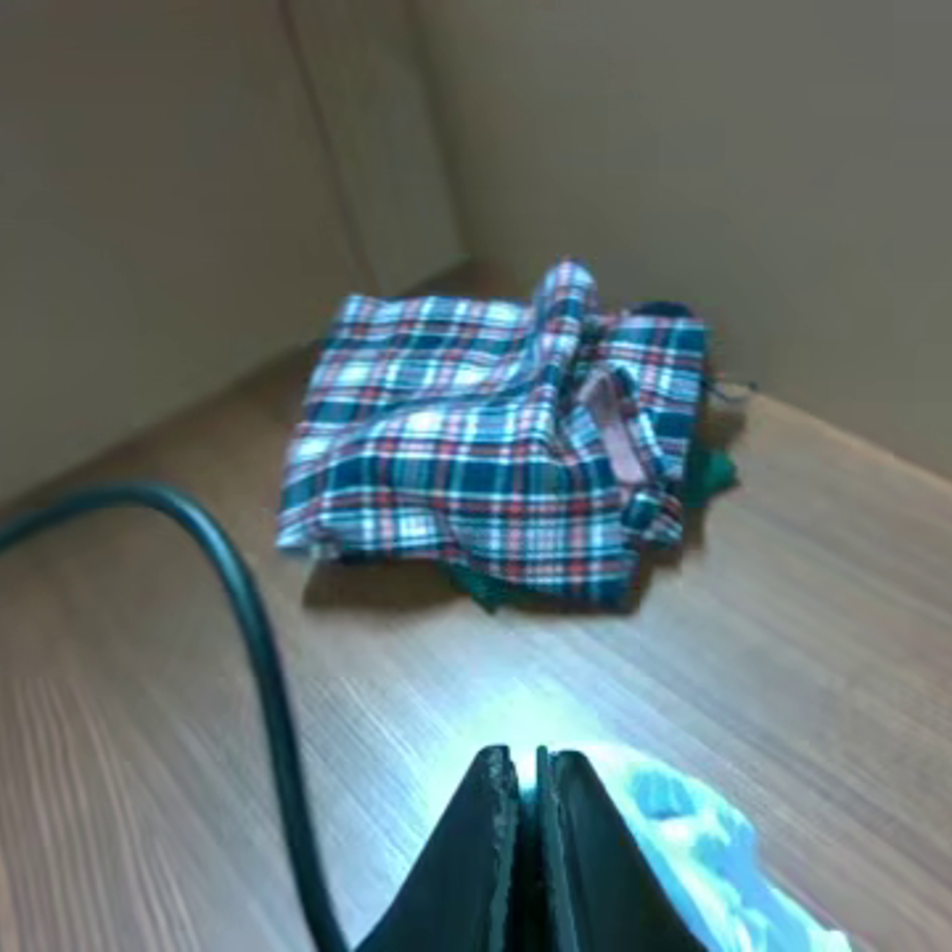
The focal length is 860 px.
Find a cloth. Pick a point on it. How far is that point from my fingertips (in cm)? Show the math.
Where the fingertips would meet: at (545, 788), depth ≈ 9.5 cm
Cloth: at (477, 400), depth ≈ 55.7 cm
Ahead = object depth − fingertip depth = 55.7 − 9.5 = 46.2 cm
Right of the fingertips ≈ -4.5 cm
Down from the fingertips ≈ -8.2 cm
Distance = √(ahead² + right² + down²) = √(46.2² + (-4.5)² + (-8.2)²) = 47.1 cm
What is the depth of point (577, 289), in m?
0.598
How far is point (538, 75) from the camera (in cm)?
66.5
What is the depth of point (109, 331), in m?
0.730
